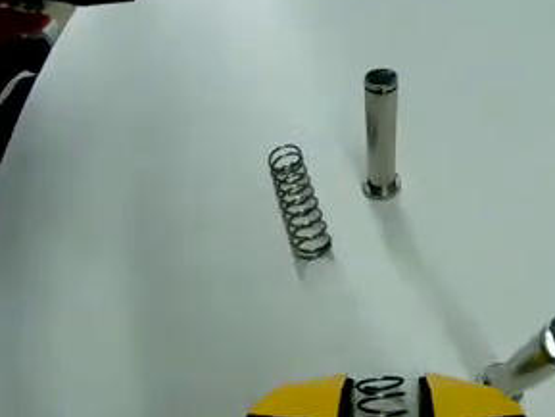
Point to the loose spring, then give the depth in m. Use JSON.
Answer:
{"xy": [296, 200], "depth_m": 0.171}

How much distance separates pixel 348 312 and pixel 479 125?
116 millimetres

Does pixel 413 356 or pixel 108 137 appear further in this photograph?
pixel 108 137

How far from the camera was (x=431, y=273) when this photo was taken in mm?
142

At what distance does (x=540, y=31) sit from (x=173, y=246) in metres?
0.276

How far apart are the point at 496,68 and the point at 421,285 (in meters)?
0.152

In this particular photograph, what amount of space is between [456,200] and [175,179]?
0.132m

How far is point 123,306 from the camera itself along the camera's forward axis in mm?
161

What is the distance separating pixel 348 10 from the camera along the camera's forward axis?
27.2cm

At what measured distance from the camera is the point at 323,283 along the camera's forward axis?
0.491 feet

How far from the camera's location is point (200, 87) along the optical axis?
0.240 m

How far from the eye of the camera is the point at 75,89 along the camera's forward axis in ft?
0.914

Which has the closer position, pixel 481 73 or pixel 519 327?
pixel 519 327

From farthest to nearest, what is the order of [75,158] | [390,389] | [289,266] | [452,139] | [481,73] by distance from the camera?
[75,158] > [481,73] > [452,139] > [289,266] > [390,389]

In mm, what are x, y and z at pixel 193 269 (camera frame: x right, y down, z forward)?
(-36, 25, 165)

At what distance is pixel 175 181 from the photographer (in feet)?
0.644

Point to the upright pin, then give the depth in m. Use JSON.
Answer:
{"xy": [383, 133], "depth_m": 0.139}

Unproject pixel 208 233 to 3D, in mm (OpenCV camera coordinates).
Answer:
(-30, 11, 174)

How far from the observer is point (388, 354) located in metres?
0.128
